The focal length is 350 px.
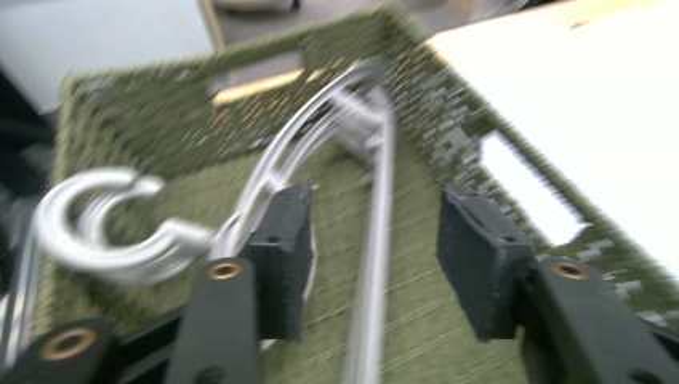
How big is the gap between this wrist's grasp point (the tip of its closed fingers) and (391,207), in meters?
0.197

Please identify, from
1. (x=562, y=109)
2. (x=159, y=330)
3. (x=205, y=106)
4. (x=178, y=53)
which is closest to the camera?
(x=159, y=330)

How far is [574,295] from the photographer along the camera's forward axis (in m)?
0.060

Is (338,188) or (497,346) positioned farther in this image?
(338,188)

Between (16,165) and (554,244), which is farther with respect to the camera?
(16,165)

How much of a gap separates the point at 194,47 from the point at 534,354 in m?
1.439

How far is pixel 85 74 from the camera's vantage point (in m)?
0.247

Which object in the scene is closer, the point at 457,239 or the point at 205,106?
the point at 457,239

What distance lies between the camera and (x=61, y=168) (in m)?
0.193

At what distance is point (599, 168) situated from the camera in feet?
1.089

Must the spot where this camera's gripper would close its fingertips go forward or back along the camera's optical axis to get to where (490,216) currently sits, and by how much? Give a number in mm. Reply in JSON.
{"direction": "back", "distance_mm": 31}

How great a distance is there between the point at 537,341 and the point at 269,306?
0.054 m

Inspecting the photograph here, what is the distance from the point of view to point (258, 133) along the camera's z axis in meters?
0.344

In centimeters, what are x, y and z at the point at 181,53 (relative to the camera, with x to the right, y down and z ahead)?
(-57.9, -50.6, 126.3)

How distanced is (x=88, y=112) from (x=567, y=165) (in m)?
0.412

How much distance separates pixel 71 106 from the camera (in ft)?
0.746

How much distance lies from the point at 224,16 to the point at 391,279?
180.7 cm

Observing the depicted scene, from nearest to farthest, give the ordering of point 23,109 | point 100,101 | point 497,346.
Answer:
point 497,346
point 100,101
point 23,109

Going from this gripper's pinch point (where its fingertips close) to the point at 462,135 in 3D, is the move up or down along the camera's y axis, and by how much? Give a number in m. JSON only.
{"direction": "up", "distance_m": 0.049}

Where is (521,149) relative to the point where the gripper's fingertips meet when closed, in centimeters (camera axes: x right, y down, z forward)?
(9.5, -3.2, 8.6)

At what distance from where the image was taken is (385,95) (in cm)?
33.6

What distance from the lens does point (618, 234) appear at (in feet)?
0.529

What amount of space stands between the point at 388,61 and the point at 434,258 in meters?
0.186

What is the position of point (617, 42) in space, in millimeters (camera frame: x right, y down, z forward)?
(366, -198, 455)

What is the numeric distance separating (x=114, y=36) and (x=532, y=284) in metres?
1.431

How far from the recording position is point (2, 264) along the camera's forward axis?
2.978ft

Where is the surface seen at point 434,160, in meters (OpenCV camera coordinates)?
(0.084, -0.028, 0.309)
